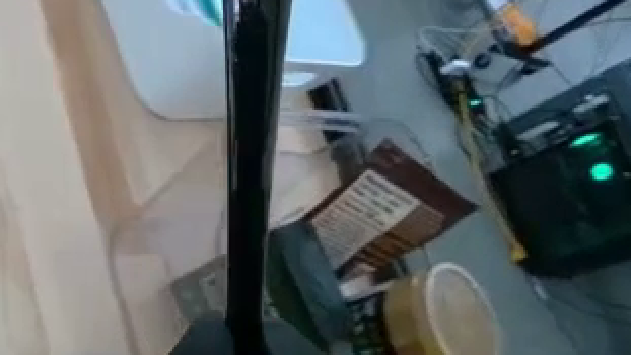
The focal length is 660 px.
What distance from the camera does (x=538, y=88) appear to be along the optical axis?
3406 millimetres

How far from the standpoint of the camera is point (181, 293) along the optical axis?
34.2 cm

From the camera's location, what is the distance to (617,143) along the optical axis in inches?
104.15

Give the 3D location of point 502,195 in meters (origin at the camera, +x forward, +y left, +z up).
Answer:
(2.844, -0.726, -0.081)

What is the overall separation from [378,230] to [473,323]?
0.217 ft

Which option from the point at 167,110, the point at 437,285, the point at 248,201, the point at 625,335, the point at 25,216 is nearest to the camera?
the point at 248,201

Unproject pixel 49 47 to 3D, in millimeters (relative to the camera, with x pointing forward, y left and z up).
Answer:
(360, 150, 75)

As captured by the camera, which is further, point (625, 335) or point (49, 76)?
point (625, 335)

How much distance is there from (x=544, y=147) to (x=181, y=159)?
8.422 ft

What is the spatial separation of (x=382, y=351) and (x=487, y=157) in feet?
8.81

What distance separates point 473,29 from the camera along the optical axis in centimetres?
326.9

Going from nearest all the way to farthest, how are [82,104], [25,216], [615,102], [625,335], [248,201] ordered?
[248,201]
[25,216]
[82,104]
[615,102]
[625,335]

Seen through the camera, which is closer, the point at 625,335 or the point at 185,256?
the point at 185,256

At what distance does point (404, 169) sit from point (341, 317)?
80mm

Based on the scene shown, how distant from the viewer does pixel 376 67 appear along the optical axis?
2.59 m

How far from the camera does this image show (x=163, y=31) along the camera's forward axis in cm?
37.0

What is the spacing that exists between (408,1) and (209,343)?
3.15 meters

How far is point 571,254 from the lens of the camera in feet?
8.88

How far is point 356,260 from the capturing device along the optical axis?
14.76 inches

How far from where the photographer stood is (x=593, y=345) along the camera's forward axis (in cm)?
294.1

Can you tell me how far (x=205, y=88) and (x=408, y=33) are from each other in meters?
2.65

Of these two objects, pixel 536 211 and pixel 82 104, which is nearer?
pixel 82 104

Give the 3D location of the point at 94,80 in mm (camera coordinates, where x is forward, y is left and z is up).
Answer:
(375, 129, 58)
